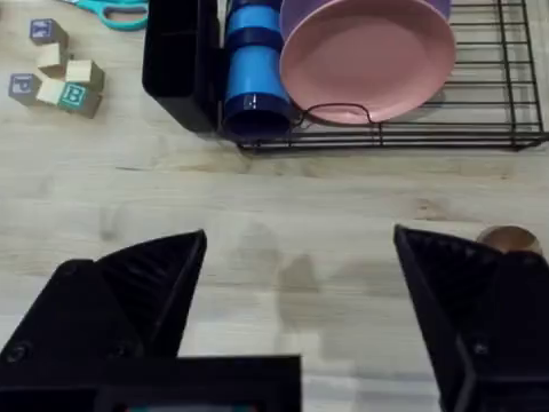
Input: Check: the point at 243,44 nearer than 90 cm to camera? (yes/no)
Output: Yes.
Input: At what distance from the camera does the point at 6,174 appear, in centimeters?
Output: Estimated at 54 cm.
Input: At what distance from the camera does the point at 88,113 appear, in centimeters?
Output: The depth is 54 cm.
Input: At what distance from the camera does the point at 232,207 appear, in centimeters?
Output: Around 51 cm.
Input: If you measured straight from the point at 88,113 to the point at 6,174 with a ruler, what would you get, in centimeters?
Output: 13 cm or so.
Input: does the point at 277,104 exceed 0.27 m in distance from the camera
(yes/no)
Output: Yes.
